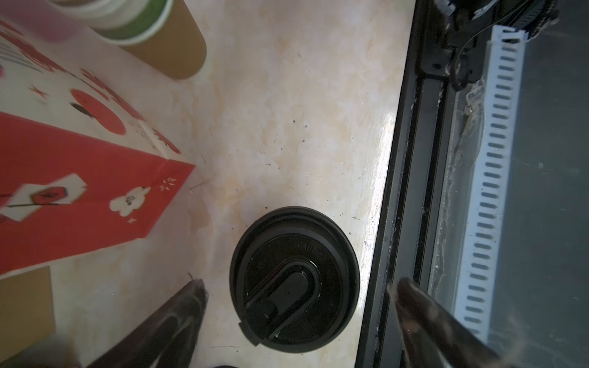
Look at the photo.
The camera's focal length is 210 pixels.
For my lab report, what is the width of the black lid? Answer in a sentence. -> The real width of the black lid is roughly 8cm.
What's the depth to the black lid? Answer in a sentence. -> In camera coordinates, the black lid has a depth of 13cm.
